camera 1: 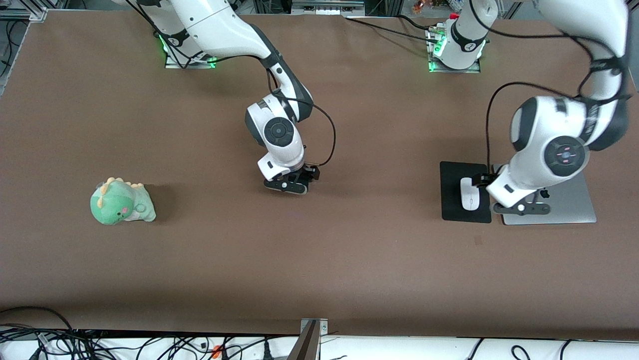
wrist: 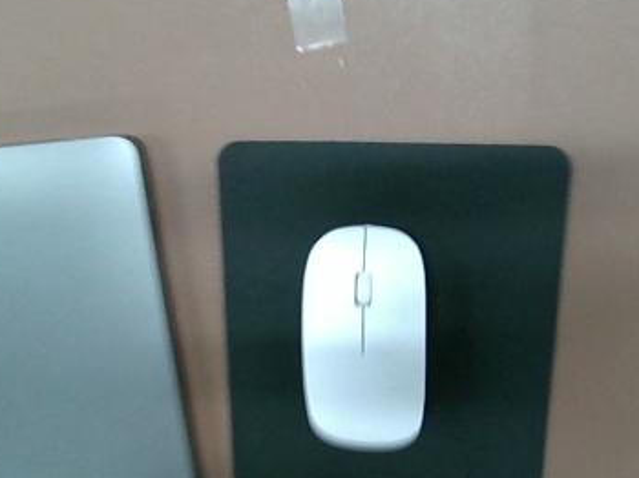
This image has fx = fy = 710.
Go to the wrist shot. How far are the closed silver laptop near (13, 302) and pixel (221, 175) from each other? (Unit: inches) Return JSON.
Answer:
{"answer_in": 5.1}
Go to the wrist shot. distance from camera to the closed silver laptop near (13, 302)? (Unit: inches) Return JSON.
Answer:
{"answer_in": 14.3}
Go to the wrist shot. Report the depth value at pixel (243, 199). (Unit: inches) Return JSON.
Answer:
{"answer_in": 13.3}
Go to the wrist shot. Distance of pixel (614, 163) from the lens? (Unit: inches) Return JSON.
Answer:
{"answer_in": 12.2}
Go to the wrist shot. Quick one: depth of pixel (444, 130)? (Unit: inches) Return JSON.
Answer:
{"answer_in": 12.5}
